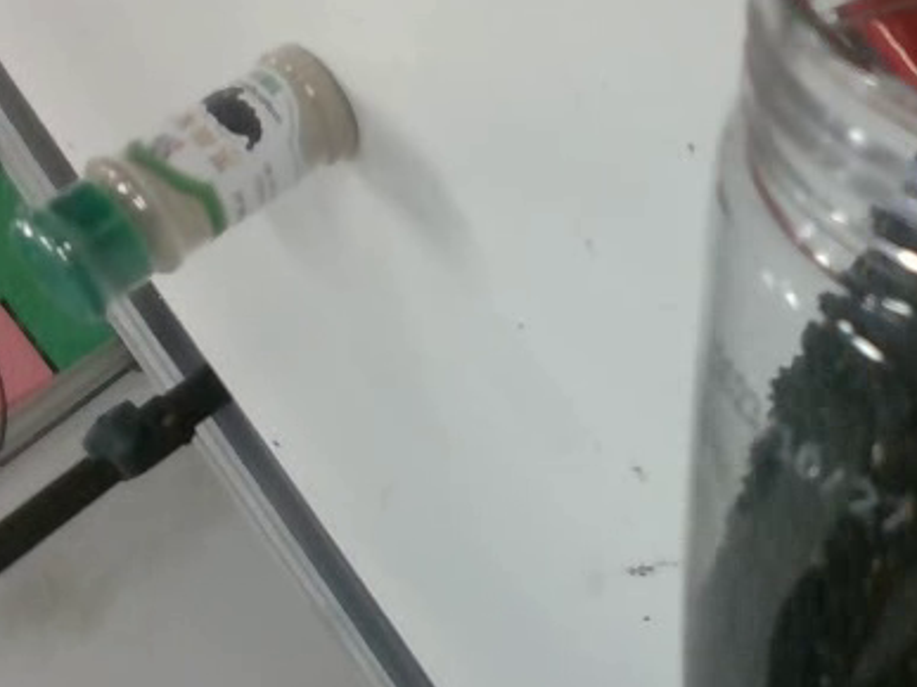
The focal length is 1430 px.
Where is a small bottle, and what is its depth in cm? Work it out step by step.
Position in the image: (152, 204)
Edge pixels: (39, 275), (338, 83)
Span in the image = √((338 - 39)² + (275 - 83)²) = 355 px
Physical span ≈ 10.8 cm
Distance = focal length × physical span / span in the image = 1430 × 10.8 / 355 = 43.5 cm
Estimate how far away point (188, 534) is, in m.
1.80
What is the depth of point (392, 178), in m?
0.47
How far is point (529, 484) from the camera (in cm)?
54.9
